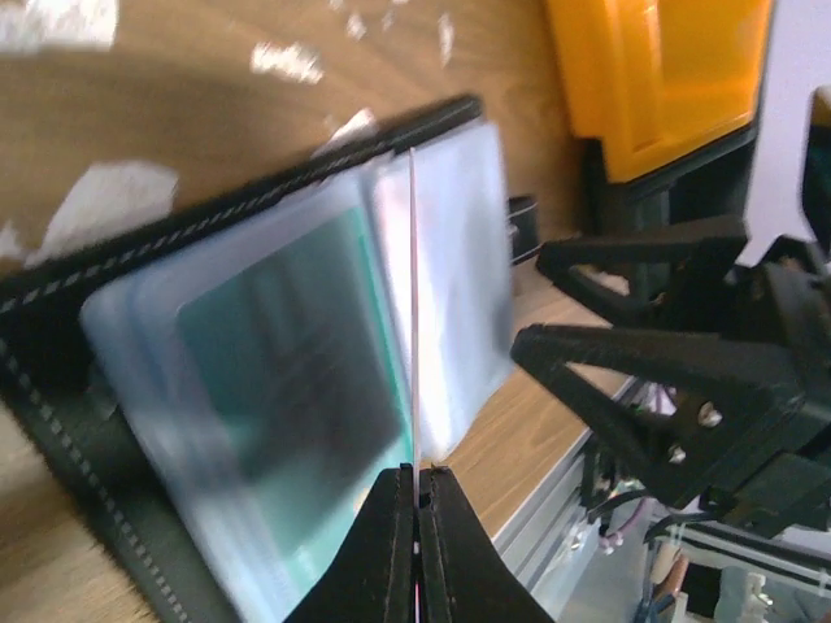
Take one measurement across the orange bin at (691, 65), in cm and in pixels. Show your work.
Real span ≈ 9.1 cm
Edges: (566, 91), (757, 91)
Span in the image = 757 - 566 = 191 px
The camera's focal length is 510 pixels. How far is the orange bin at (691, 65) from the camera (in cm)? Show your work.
Depth = focal length * real span / span in the image = 510 * 9.1 / 191 = 24.3 cm
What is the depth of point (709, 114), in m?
0.239
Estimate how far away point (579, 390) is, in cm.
17.8
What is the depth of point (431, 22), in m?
0.153
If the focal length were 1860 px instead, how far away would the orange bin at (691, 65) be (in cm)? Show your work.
Depth = focal length * real span / span in the image = 1860 * 9.1 / 191 = 88.6 cm
